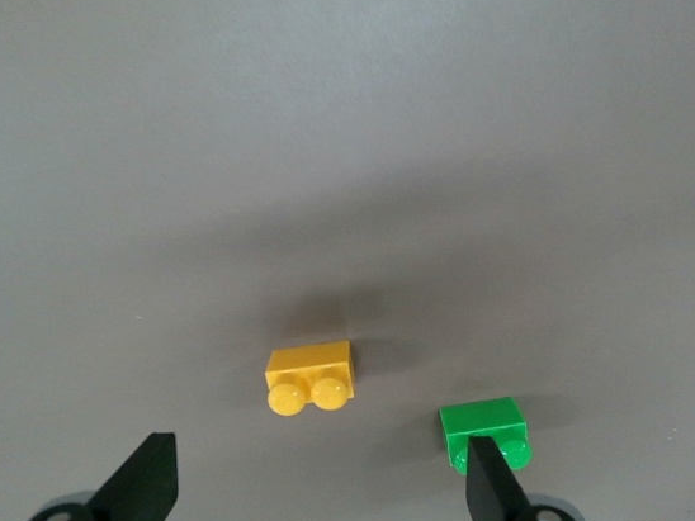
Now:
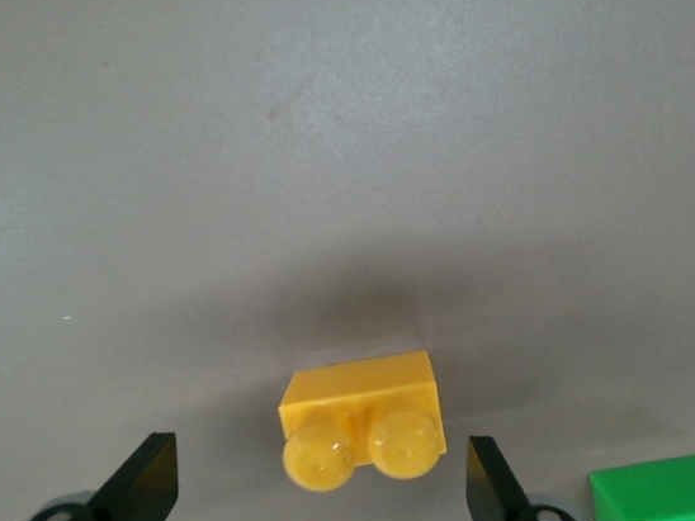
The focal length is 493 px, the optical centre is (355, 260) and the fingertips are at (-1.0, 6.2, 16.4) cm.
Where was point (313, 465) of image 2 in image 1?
[283, 403]
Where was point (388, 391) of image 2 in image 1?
[324, 366]
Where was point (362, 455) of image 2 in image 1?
[308, 398]
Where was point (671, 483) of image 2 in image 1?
[477, 414]
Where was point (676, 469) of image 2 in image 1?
[483, 406]
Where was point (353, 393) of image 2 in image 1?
[306, 366]
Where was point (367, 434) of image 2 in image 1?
[311, 388]
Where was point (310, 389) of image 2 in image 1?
[283, 363]
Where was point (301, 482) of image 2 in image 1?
[276, 410]
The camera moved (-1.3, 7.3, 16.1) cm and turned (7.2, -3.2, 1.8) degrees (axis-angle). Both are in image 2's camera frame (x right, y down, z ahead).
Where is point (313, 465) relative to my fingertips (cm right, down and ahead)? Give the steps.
Match in image 1: (283, 403)
Lens distortion: small
Without the rotation = (283, 403) rotated by (-7.2, 3.2, -1.8) degrees = (314, 474)
Parallax in y = 474 − 465 = 9 px, too small to triangulate
Estimated depth ≈ 17.4 cm
Right of the camera = (x − centre x) × depth ÷ focal length = (313 − 355) × 17.4 ÷ 493 = -1.5 cm
Down from the camera = (y − centre y) × depth ÷ focal length = (465 − 260) × 17.4 ÷ 493 = 7.2 cm
Offset = (right, down, depth) − fingertips = (-1.5, 7.2, 17.4) − (-1.0, 6.2, 16.4) = (-0.5, 1.0, 1.0) cm
Between the fingers? maybe
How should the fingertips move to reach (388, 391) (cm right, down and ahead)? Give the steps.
Match in image 1: (324, 366)
Lens distortion: small
Without the rotation = (324, 366) rotated by (-7.2, 3.2, -1.8) degrees = (355, 433)
Parallax in y = 433 − 391 = 42 px
Pixels from centre = 433 − 260 = 173 px
Depth = (focal length × move down − pixels from centre × move ahead) ÷ parallax = (493 × 7.3 − 173 × 16.1) ÷ 42 = (3598.9 − 2785.3) ÷ 42 = 813.6 ÷ 42 = 19.4 cm
Right of the camera = (x − centre x) × depth ÷ focal length = (388 − 355) × 19.4 ÷ 493 = 1.3 cm
Down from the camera = (y − centre y) × depth ÷ focal length = (391 − 260) × 19.4 ÷ 493 = 5.2 cm
Offset = (right, down, depth) − fingertips = (1.3, 5.2, 19.4) − (-1.0, 6.2, 16.4) = (2.3, -1.0, 3.0) cm
Between the fingers? no
